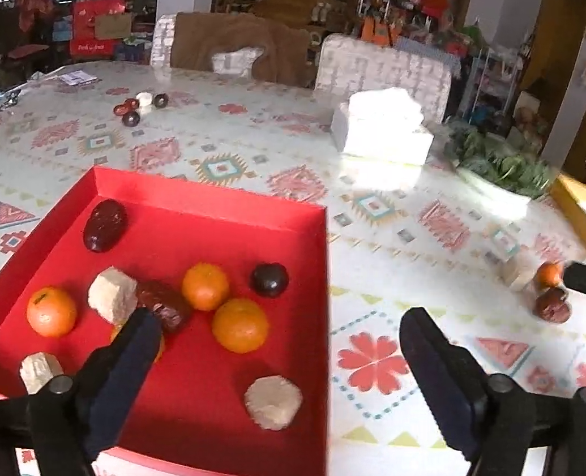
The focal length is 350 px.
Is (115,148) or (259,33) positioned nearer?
(115,148)

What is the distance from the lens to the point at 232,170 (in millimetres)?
401

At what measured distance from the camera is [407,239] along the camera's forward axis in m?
0.36

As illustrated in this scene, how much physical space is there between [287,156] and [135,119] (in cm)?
23.2

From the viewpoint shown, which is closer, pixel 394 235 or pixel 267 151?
pixel 394 235

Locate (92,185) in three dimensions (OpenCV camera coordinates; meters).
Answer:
(-0.196, -0.049, 0.298)

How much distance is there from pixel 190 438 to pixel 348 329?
0.14 m

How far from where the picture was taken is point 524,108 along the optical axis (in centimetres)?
294.9

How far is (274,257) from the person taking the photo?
0.970 ft

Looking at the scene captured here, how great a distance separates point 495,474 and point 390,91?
53.2 centimetres

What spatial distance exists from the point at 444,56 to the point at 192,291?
299.5cm

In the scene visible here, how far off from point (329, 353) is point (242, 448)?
7.5 cm

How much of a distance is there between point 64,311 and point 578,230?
697 millimetres

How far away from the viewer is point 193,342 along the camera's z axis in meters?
0.22

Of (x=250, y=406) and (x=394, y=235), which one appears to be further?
(x=394, y=235)

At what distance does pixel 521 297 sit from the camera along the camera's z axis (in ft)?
1.02

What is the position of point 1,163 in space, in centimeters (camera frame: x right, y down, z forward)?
(-38.3, -9.1, 33.1)

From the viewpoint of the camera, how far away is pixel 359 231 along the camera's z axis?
13.81 inches

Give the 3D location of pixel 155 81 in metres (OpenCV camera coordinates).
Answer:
(-0.288, -0.325, 0.637)

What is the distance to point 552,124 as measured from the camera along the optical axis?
2.50 meters

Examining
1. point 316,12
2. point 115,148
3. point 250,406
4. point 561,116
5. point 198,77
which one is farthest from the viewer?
point 316,12

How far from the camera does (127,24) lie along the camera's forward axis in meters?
2.05

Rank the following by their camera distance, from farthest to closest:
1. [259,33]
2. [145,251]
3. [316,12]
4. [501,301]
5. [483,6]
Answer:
[483,6]
[316,12]
[259,33]
[501,301]
[145,251]
